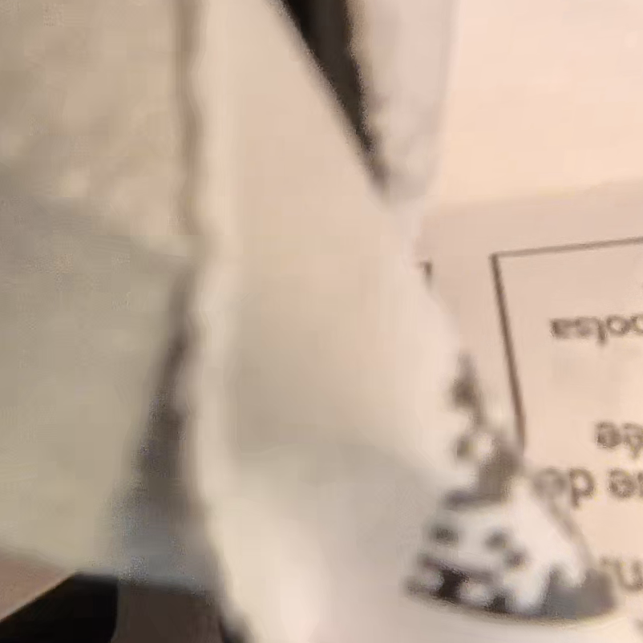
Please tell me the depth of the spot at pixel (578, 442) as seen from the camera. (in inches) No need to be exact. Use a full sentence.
Measured from the camera, the spot at pixel (578, 442) is 2 inches away.
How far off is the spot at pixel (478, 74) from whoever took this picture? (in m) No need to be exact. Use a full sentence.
The distance from the camera to the spot at pixel (478, 74) is 0.07 metres.
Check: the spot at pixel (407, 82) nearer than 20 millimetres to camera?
No
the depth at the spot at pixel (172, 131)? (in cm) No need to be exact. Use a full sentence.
The estimated depth of the spot at pixel (172, 131) from the camera is 3 centimetres.
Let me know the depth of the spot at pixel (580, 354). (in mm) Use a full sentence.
The spot at pixel (580, 354) lies at roughly 54 millimetres from the camera.
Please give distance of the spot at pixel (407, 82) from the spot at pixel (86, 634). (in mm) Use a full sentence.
In the real scene, the spot at pixel (407, 82) and the spot at pixel (86, 634) are separated by 68 millimetres, point to point.
